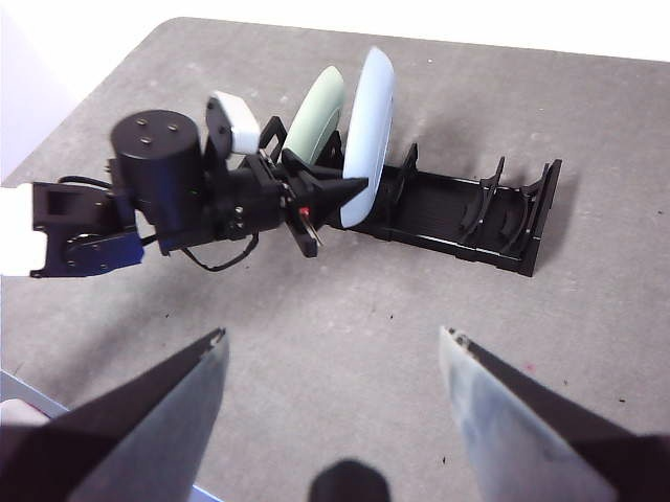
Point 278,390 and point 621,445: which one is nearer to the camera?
Point 621,445.
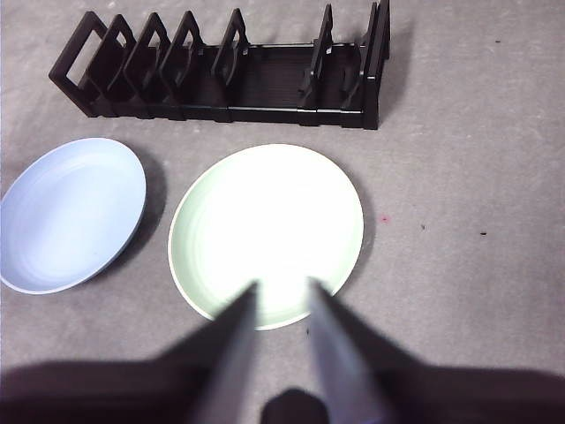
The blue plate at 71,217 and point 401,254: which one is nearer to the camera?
Point 401,254.
